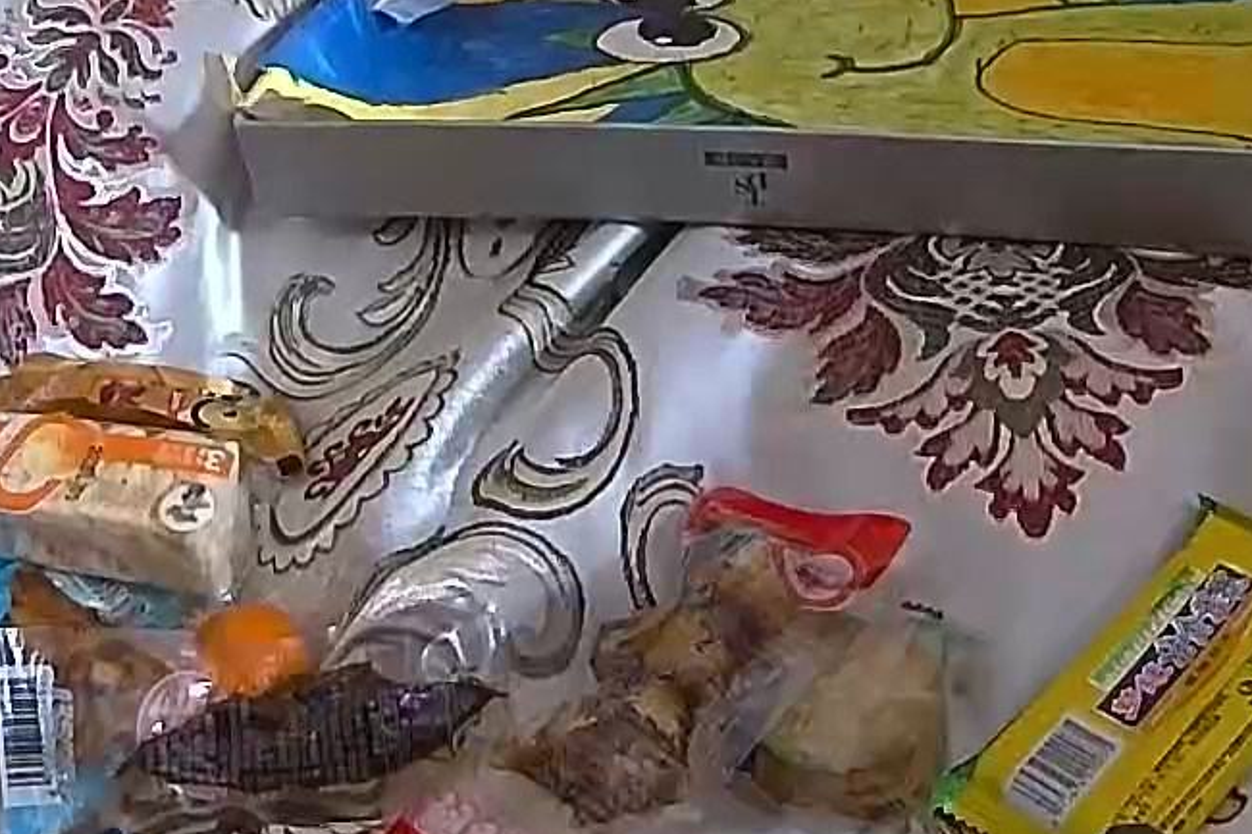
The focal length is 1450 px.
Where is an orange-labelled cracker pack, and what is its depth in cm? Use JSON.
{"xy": [58, 490], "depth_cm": 36.7}
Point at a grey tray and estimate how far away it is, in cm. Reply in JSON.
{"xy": [790, 178], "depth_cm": 40.7}
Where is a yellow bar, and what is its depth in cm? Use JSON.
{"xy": [1170, 673], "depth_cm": 31.6}
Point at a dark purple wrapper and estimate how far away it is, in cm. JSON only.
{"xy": [309, 730], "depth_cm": 33.4}
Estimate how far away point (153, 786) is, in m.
0.329
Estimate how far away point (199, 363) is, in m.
0.462
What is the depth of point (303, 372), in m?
0.459
